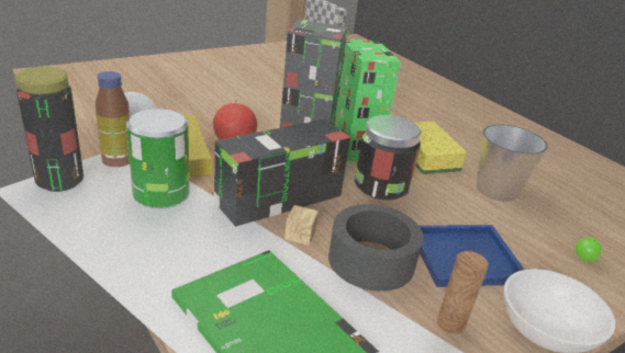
### Measure the straight-line distance from point (466,129) to the book seen at (274,332). (Unit: centimeters) Answer in a sentence.
The distance of point (466,129) from the book seen at (274,332) is about 63.0 cm.

### Which has the lower depth value, the box seen at (365,89) or point (466,129)? Answer in a sentence.
Of point (466,129) and the box seen at (365,89), the one nearer the lens is the box seen at (365,89).

### Is point (21,105) nearer than 40 cm to the camera or not?
Nope

### Of point (256,87) and the book seen at (274,332), which one is farther from the camera? Answer in a sentence.
Between the book seen at (274,332) and point (256,87), the one lying at greater depth is point (256,87).

### Guess how far point (513,131) is from the lens. (Unit: centimeters) Answer in a sentence.
Point (513,131) lies at roughly 83.1 cm from the camera.

